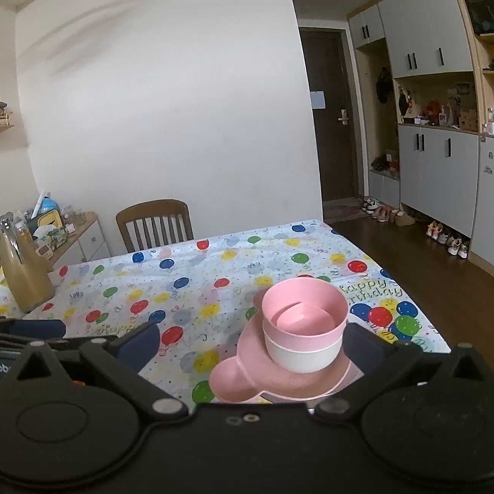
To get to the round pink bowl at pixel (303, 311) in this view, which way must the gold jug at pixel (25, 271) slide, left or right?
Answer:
right
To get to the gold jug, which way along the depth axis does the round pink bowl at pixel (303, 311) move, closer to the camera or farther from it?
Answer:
farther
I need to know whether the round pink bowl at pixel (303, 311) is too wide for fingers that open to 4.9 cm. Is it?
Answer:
yes
